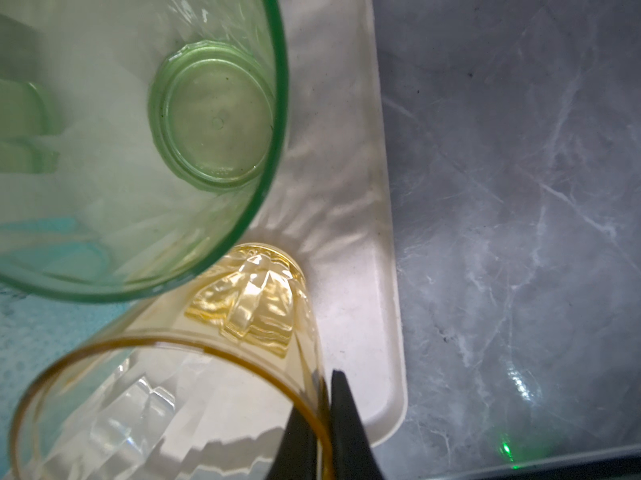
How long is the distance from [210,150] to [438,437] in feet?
0.766

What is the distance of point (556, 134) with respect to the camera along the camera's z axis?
0.142 metres

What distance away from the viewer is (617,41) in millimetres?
130

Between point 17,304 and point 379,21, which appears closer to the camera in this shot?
point 17,304

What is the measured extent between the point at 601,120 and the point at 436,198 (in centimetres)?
9.4

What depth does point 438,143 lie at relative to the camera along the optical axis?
14.1 cm

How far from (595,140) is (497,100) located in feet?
0.198

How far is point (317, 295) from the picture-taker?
160 millimetres

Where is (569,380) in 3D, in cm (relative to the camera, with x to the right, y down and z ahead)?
(17.1, 9.0, 18.7)

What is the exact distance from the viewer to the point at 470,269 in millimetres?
162

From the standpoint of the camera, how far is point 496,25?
127mm

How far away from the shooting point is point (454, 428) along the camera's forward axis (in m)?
0.196

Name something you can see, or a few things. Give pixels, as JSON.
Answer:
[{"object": "green glass", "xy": [218, 125]}, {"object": "yellow glass", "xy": [248, 291]}]

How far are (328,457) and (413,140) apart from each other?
0.433 ft

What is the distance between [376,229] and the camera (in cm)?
14.9

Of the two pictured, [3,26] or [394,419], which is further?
[394,419]

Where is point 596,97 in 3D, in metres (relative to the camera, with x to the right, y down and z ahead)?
(0.143, -0.070, 0.137)

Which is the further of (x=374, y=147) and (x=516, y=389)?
(x=516, y=389)
